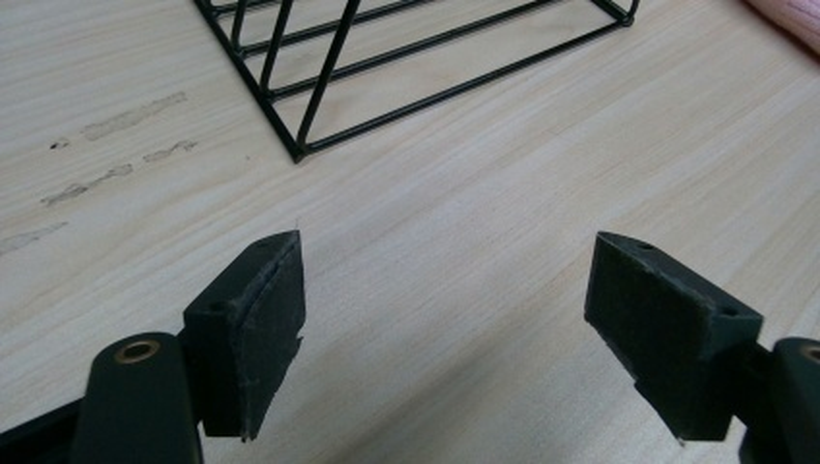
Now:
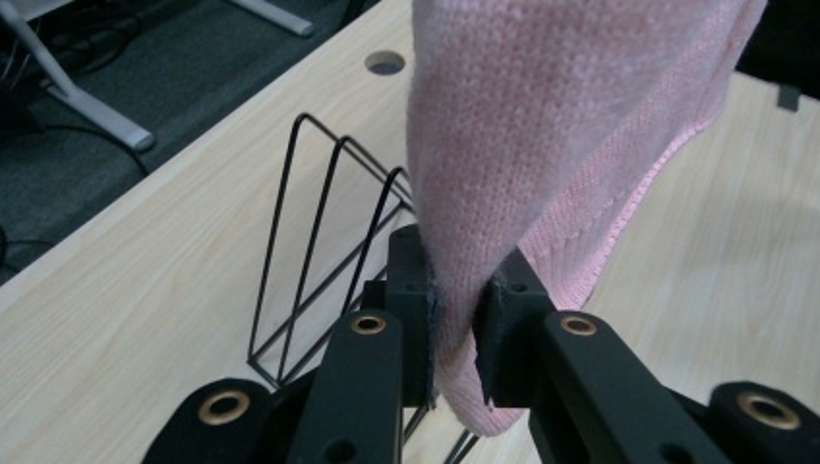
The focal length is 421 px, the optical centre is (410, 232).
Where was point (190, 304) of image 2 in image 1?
out of view
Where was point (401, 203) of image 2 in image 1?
out of view
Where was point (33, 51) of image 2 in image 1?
out of view
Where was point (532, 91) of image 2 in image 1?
out of view
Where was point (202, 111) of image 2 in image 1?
out of view
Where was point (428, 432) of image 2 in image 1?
[371, 90]
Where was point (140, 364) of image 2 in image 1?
out of view
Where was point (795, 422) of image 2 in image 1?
on the gripper
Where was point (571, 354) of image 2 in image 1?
on the gripper
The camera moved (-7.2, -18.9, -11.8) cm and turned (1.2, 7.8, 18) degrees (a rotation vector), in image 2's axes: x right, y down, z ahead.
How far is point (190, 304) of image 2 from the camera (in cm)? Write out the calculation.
Same point in image 1: out of view, so can't triangulate
Estimated depth ≈ 34.3 cm
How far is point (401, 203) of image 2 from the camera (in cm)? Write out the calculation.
Same point in image 1: out of view, so can't triangulate
Estimated depth ≈ 39.7 cm
